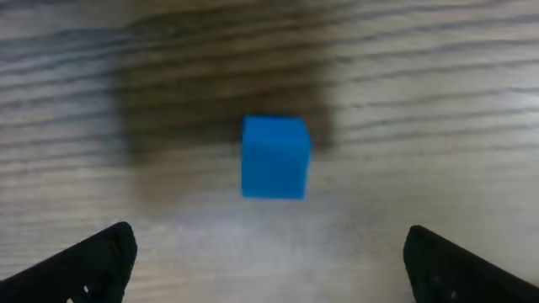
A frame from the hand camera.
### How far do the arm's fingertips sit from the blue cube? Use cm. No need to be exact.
The Euclidean distance from the gripper fingertips to the blue cube is 3cm.

